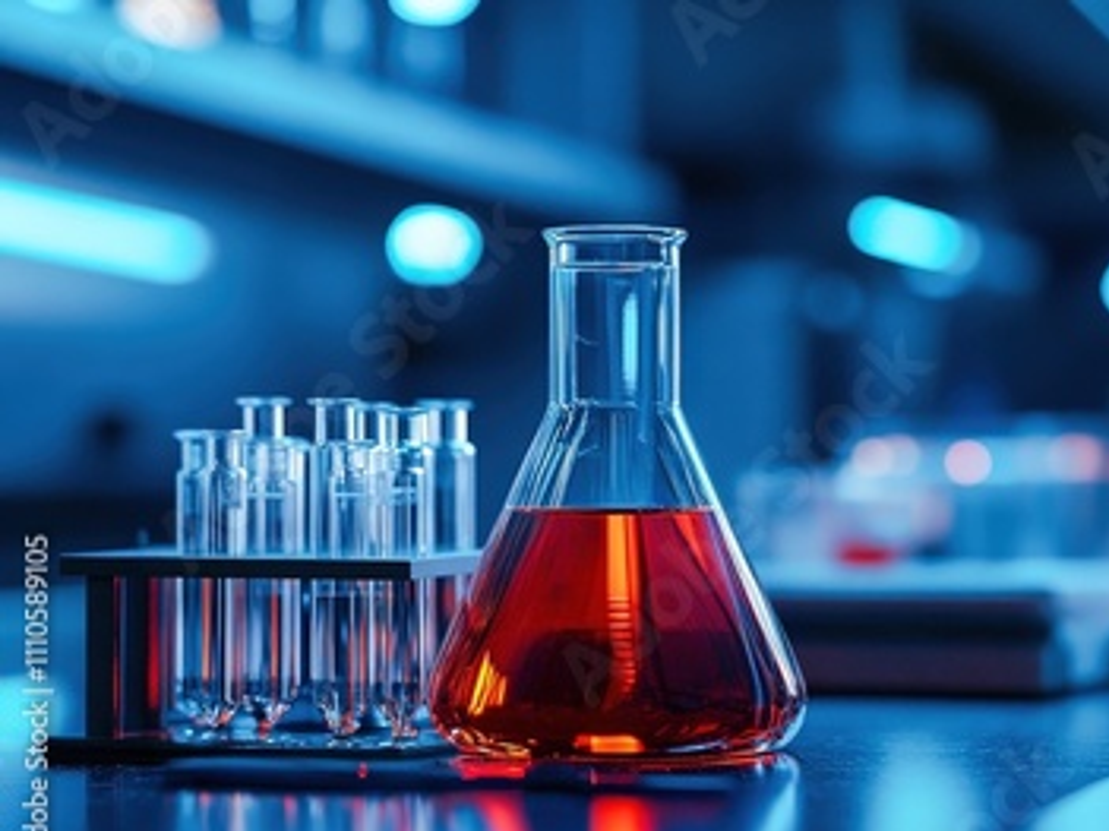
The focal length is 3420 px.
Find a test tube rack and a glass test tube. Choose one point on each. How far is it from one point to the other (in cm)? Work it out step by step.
Test tube rack: at (137, 624), depth ≈ 92.8 cm
Glass test tube: at (273, 541), depth ≈ 94.3 cm
Difference in the image plane ≈ 4.1 cm
Depth difference = 94.3 - 92.8 = 1.5 cm
Straight-line distance = sqrt(difference in the image plane^2 + depth difference^2) = sqrt(4.1^2 + 1.5^2) = 4.4 cm
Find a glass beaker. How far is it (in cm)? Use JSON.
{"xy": [614, 551], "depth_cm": 89.9}
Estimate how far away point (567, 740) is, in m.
0.89
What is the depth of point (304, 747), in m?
0.91
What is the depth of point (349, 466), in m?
0.93
